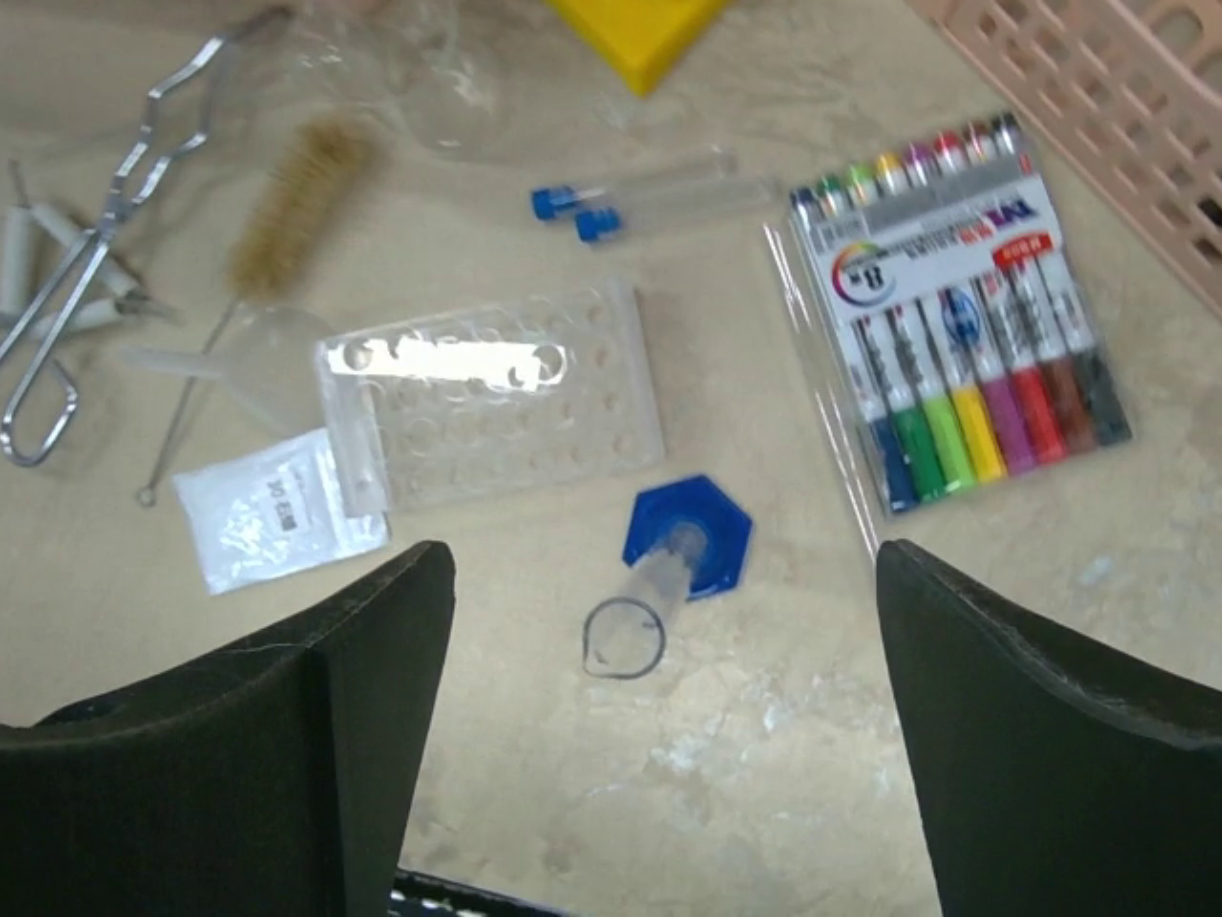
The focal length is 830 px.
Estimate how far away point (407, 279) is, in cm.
36.9
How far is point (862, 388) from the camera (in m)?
0.34
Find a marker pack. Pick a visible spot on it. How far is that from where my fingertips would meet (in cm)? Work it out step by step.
Where the fingertips would meet: pixel (663, 556), depth ≈ 15.0 cm
Marker pack: pixel (934, 300), depth ≈ 33.4 cm
Ahead = object depth - fingertip depth = 33.4 - 15.0 = 18.4 cm
Right of the fingertips ≈ 10.7 cm
Down from the fingertips ≈ -8.4 cm
Straight-line distance = √(ahead² + right² + down²) = √(18.4² + 10.7² + (-8.4)²) = 22.9 cm
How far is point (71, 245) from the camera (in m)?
0.38
